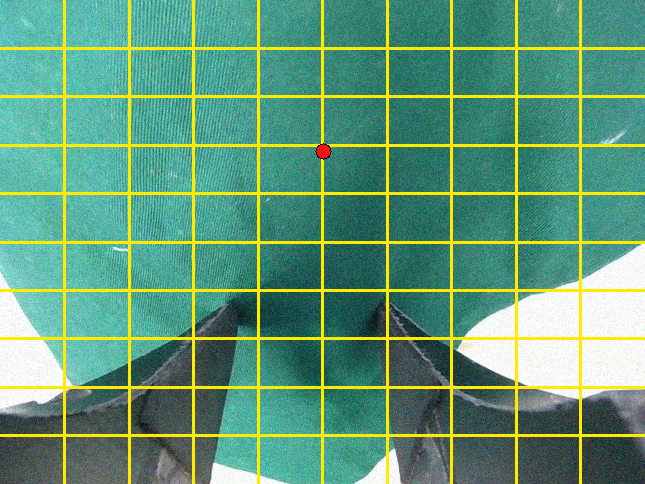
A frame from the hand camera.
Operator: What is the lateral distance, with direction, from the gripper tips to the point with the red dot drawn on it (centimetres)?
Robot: right by 0.7
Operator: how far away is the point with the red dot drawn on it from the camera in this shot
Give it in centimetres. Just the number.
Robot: 11.1
